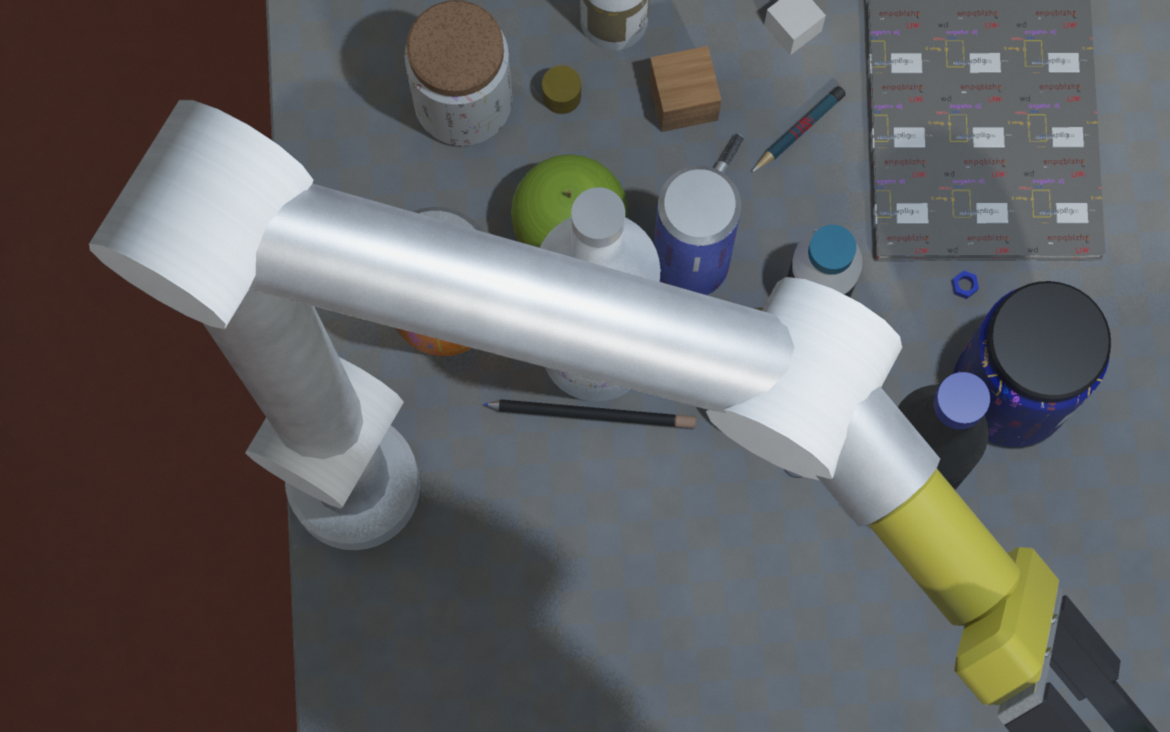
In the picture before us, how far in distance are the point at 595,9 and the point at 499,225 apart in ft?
0.53

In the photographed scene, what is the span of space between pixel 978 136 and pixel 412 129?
15.52 inches

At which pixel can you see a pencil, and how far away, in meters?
(802,126), 1.591 meters

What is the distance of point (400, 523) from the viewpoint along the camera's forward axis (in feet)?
4.96

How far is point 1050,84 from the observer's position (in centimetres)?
159.4

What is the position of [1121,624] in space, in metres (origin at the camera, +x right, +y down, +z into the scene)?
(0.356, 0.171, 1.516)

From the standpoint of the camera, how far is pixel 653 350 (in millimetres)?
1024

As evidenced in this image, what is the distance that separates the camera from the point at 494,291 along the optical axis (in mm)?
992

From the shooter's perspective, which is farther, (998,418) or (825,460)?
(998,418)

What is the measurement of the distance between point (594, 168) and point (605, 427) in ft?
0.57

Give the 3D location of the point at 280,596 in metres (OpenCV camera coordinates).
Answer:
(-0.316, 0.238, 2.366)

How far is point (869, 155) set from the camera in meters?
1.59

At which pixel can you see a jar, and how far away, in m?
(459, 72), 1.495 m

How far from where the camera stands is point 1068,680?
1.14 meters

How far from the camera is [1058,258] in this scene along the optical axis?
1576 mm

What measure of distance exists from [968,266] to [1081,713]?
0.31 metres

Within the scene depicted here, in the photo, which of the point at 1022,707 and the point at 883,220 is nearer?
the point at 1022,707

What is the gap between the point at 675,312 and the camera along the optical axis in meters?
1.03

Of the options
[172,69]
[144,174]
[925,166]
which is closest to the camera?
[144,174]
